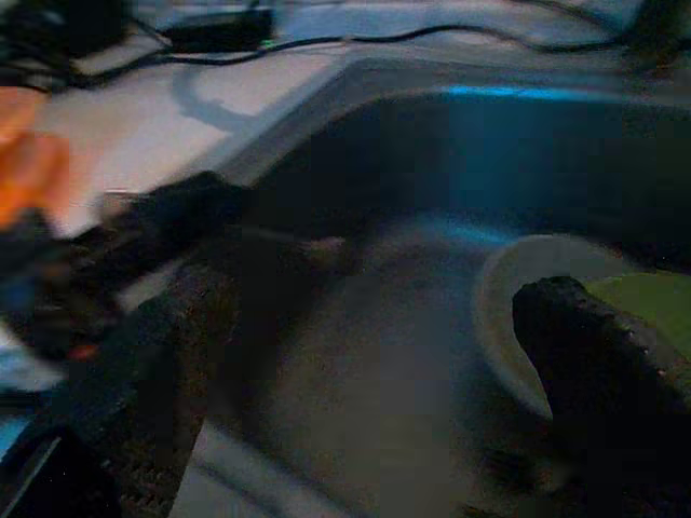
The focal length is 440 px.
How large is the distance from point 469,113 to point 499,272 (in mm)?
147

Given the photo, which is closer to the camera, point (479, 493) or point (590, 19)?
point (479, 493)

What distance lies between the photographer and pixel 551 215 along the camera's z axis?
0.409 meters

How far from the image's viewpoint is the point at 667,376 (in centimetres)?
6.1

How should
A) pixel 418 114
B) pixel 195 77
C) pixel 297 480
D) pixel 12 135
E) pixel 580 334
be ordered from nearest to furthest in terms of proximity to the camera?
pixel 580 334
pixel 297 480
pixel 12 135
pixel 418 114
pixel 195 77

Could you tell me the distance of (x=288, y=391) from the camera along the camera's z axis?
361 millimetres

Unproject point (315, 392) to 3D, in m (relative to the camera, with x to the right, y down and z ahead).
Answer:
(-0.024, 0.118, 0.368)

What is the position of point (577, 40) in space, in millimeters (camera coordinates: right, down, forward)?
(207, -189, 382)

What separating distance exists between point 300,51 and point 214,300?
0.469 meters

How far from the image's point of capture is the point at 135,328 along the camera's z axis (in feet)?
0.231

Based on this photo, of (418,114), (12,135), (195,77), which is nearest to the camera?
(12,135)

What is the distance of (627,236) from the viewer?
0.385 m

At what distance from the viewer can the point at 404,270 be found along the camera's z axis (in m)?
0.454

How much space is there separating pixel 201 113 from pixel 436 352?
313 millimetres

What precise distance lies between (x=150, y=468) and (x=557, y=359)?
7.5 cm

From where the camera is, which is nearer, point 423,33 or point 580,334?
point 580,334

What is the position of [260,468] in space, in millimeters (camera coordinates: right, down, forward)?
(-31, 80, 161)

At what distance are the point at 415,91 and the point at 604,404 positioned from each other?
0.362 m

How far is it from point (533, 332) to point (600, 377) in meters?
0.022

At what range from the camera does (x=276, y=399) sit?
1.157ft

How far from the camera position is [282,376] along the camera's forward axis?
0.364m

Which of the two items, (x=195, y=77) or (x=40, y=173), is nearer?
(x=40, y=173)

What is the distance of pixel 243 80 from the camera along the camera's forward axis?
0.455m
